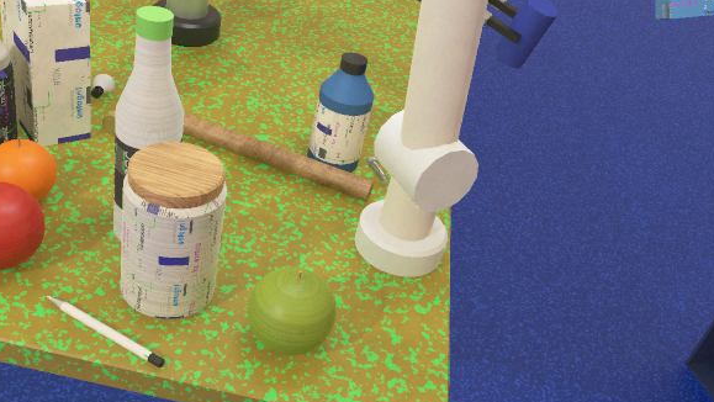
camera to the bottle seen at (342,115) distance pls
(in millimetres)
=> approx. 862 millimeters
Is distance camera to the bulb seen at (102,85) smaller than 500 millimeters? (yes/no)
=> no
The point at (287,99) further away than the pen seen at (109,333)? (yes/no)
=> yes
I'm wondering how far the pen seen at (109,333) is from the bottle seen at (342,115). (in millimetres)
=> approx. 363 millimeters
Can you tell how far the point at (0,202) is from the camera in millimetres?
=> approx. 641 millimeters
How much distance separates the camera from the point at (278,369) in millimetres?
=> approx. 652 millimeters
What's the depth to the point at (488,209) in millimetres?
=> approx. 2433 millimeters
